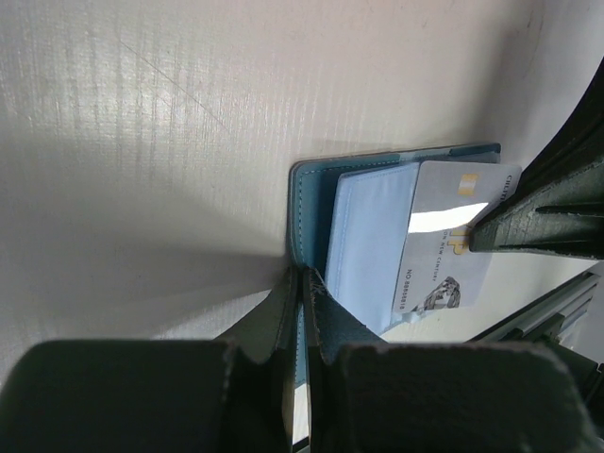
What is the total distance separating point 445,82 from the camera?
0.175 metres

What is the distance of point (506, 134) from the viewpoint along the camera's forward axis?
0.233m

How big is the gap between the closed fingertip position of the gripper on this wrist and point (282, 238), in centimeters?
1.8

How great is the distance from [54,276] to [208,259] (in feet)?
0.143

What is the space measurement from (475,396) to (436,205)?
16.1 centimetres

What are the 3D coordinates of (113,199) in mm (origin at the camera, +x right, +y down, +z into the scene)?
(-51, -9, 99)

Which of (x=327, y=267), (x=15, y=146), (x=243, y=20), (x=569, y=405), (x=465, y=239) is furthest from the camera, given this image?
(x=465, y=239)

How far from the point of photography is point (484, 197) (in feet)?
0.607

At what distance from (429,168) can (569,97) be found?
7.58 inches

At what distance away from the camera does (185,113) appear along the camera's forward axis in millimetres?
103

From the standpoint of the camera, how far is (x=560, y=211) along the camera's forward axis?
17.9cm

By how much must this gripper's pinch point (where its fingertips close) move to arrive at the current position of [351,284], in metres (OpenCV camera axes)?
(0.022, 0.006, 0.016)

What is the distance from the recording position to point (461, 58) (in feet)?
0.579

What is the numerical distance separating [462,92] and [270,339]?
16.8 centimetres

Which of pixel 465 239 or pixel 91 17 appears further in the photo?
pixel 465 239

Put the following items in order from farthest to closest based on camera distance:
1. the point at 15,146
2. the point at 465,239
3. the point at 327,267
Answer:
the point at 465,239 > the point at 327,267 > the point at 15,146

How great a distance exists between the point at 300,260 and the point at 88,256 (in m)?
0.075

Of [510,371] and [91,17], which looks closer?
[510,371]

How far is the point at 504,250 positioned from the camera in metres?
0.192

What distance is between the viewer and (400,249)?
0.599ft

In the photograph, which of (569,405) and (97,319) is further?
(97,319)

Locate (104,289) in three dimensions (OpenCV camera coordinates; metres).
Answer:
(-0.058, 0.016, 0.105)

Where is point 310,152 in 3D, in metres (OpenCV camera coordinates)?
(0.002, -0.030, 0.137)

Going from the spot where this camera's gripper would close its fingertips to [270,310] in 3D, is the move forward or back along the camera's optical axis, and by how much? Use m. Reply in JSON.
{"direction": "back", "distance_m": 0.052}

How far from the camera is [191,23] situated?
0.316ft

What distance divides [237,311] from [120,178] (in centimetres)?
6.6

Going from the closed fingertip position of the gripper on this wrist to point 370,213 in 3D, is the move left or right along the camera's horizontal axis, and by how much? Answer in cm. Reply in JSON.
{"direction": "right", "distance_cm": 2.9}
